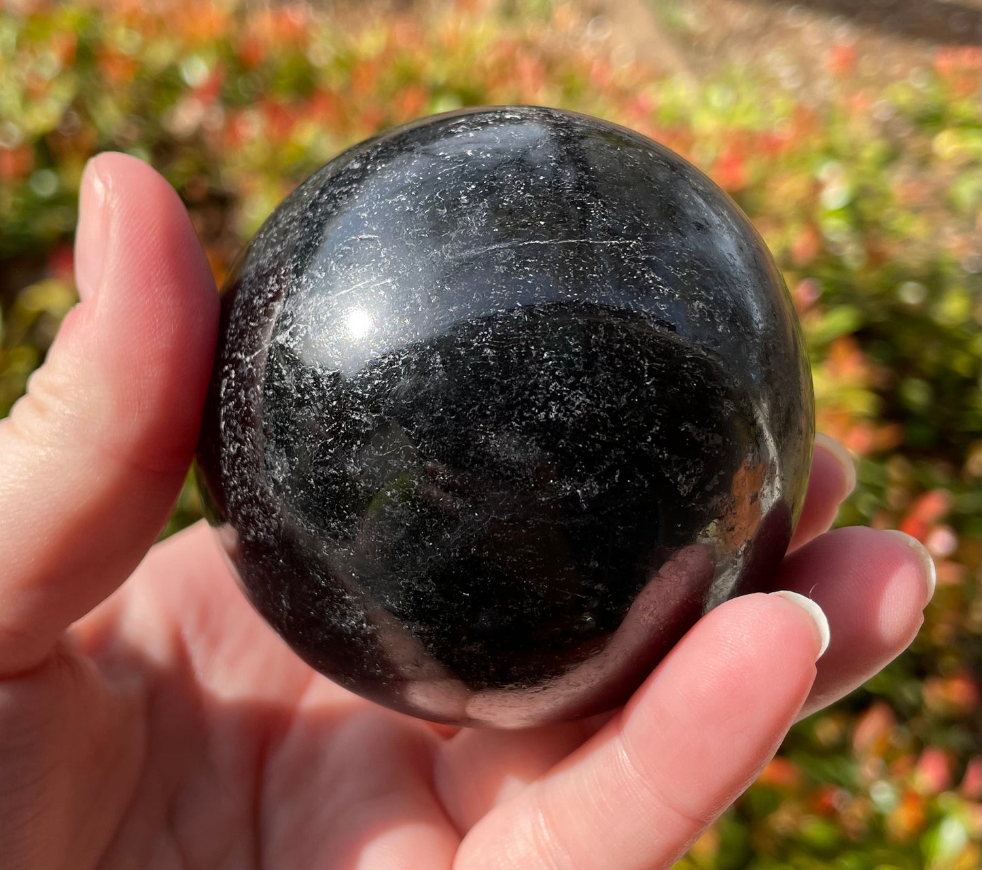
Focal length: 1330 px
Next, the distance between the black tourmaline sphere at [502, 416] and point [341, 277]. Measure in mm. Digits only.

25

How far does the camera sit from the black tourmaline sphere at [502, 416] (mm)? Digits only.

139

Depth to point [27, 476], please. Measure in mm. Digits only.

155

Tell me the distance between the camera and point [672, 501]. Measure in mm. Digits only.

142

What's the z-distance of point [355, 270] from the camera (mm)? Digits only.

146

Estimate how far from the lens point [341, 277] is. Measure in mm. Digits only.

146

From point [355, 270], how far is point [27, 476] (mm)? Digits only.

46

